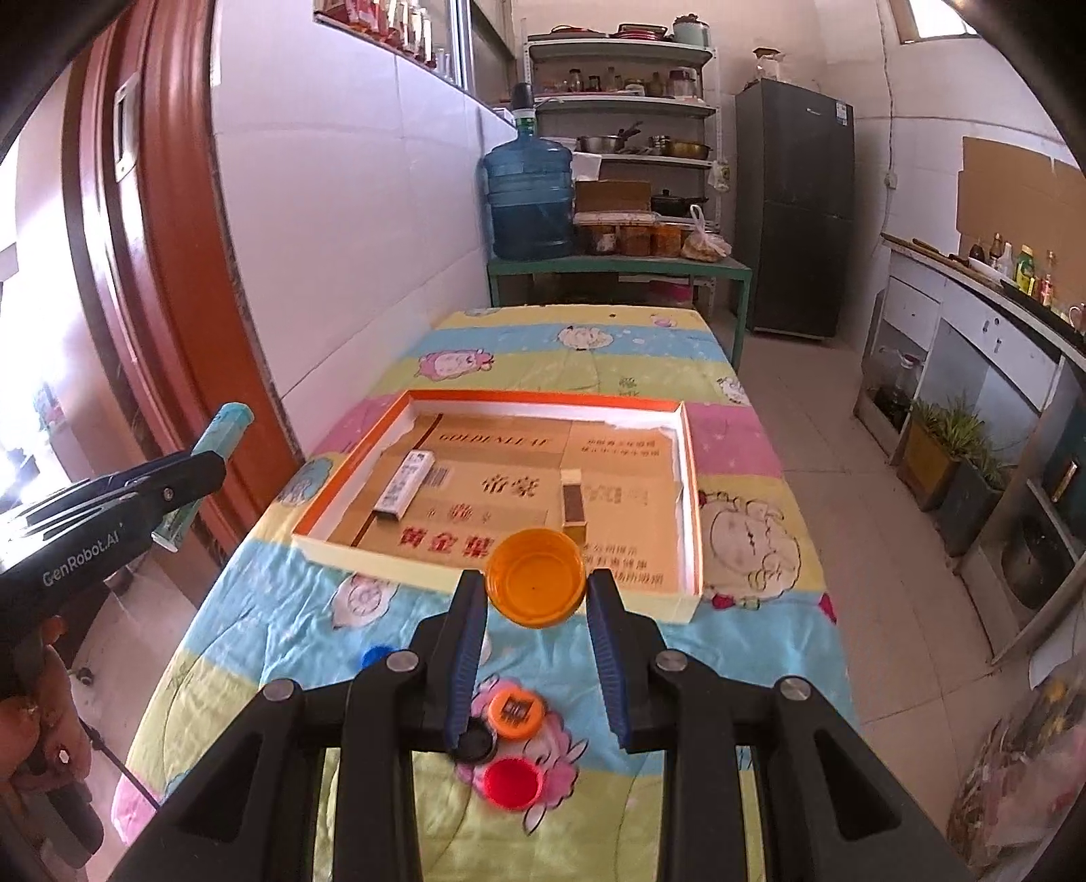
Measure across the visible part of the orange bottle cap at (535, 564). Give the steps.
Physical span ~ 3.0 cm
Edges: (535, 528), (535, 627)
Apparent span = 627 - 528 = 99 px
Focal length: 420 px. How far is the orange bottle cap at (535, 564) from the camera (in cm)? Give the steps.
Distance from the camera = focal length * physical span / apparent span = 420 * 3.0 / 99 = 12.7 cm
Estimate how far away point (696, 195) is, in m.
1.908
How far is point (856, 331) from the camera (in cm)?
177.4
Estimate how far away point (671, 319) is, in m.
0.682
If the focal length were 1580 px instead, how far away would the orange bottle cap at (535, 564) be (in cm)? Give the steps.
Distance from the camera = focal length * physical span / apparent span = 1580 * 3.0 / 99 = 47.9 cm
